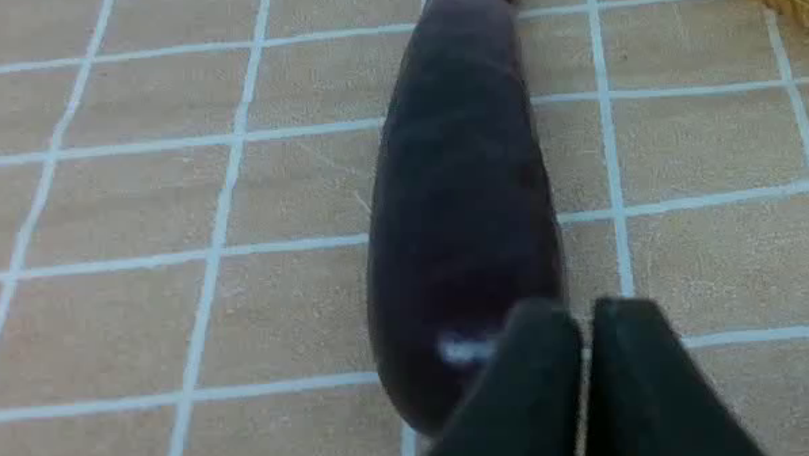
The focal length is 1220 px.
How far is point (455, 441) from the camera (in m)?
0.088
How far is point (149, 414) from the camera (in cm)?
25.5
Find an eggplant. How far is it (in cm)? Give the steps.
Position in the image: (464, 216)
Endpoints: (373, 198), (549, 184)
Apparent span = √((549 - 373)² + (198 - 184)²) = 177 px
Actual span ≈ 3.7 cm
Distance from the camera = focal length × actual span / apparent span = 1220 × 3.7 / 177 = 25.5 cm
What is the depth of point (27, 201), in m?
0.302
